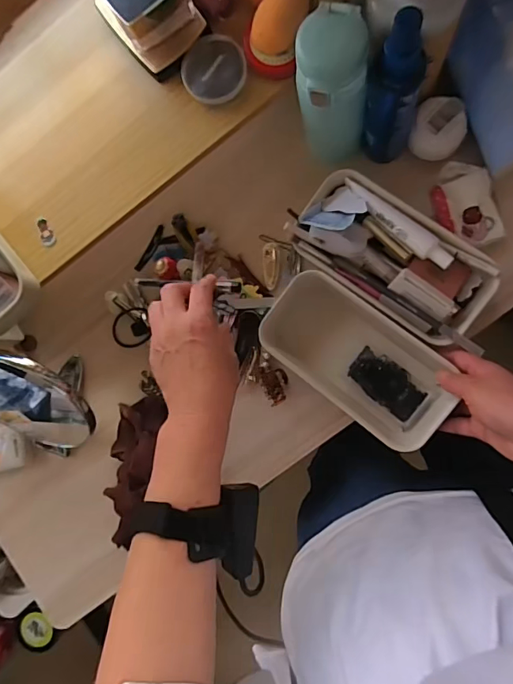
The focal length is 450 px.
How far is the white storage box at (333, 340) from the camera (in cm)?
47.1
